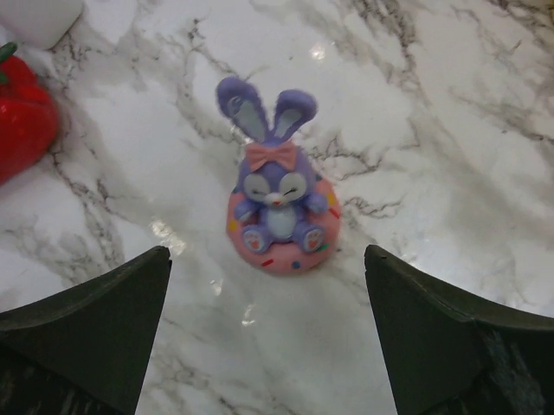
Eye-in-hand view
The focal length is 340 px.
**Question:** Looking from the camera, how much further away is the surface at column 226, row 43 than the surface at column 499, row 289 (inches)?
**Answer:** 1.2

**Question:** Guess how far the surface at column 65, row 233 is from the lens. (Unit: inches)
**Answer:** 8.4

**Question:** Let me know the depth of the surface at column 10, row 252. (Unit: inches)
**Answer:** 8.5

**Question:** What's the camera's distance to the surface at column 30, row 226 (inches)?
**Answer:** 8.5

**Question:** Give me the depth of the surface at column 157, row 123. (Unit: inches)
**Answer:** 8.4

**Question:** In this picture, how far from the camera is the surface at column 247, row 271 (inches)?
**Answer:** 7.8

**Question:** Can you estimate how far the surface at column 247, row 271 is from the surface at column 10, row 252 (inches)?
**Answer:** 6.1

